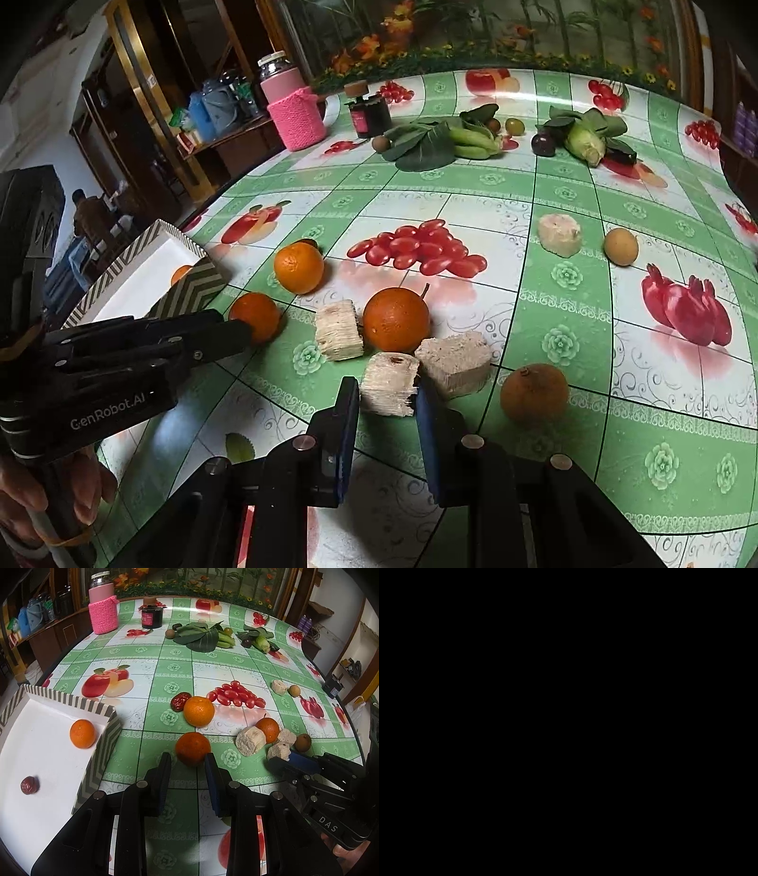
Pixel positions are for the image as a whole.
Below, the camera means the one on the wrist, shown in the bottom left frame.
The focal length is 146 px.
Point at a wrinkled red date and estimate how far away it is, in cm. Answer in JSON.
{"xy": [180, 701], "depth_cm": 16.8}
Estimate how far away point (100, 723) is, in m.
0.147
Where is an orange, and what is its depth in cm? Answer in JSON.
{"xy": [192, 748], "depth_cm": 12.5}
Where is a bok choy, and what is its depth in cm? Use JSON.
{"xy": [261, 643], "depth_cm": 30.2}
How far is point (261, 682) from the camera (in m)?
0.236
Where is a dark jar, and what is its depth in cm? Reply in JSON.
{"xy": [152, 617], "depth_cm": 29.2}
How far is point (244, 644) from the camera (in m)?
0.310
